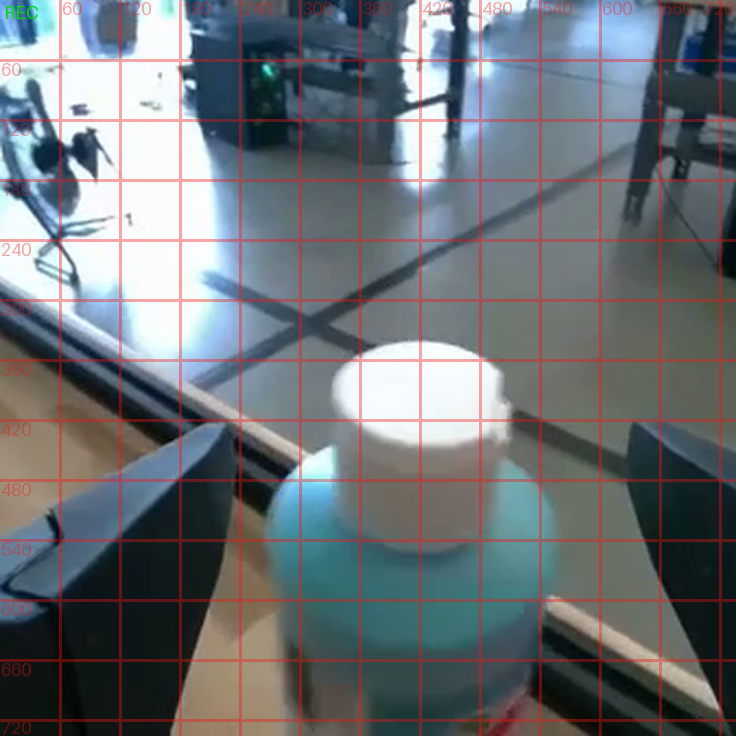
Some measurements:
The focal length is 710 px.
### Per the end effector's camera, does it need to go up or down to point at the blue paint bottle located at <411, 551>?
down

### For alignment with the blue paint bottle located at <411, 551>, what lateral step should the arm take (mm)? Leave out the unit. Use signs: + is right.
-6

